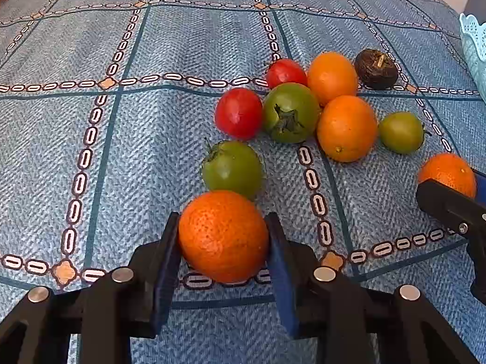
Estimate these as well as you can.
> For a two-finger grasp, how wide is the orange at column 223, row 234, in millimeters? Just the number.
33
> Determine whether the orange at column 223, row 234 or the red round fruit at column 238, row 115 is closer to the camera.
orange
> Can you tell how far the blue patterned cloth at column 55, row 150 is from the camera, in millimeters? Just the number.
151
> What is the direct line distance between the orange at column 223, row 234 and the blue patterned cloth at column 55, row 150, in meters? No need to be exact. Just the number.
0.12
